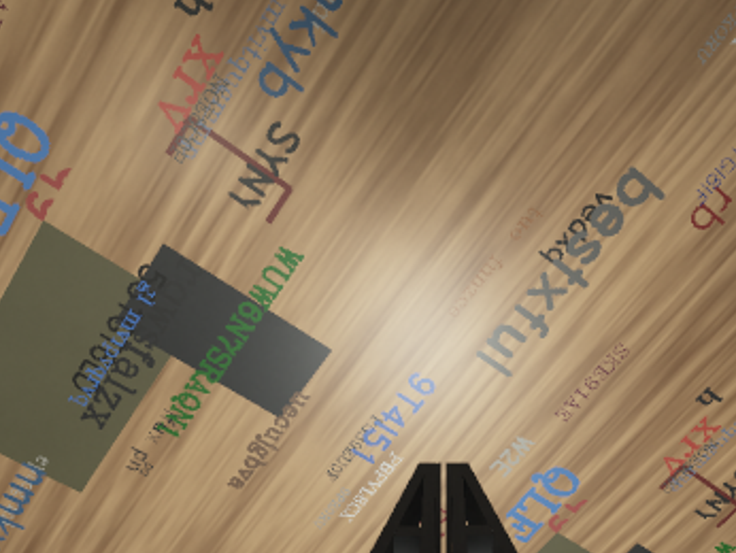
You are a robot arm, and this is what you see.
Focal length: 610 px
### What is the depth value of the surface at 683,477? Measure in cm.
24.8 centimetres

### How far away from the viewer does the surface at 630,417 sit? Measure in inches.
9.5 inches

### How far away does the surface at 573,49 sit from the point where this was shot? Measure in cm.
20.6 centimetres

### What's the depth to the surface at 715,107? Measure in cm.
20.5 centimetres

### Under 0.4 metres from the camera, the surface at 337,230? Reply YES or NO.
YES

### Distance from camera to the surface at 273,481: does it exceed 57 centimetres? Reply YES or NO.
NO

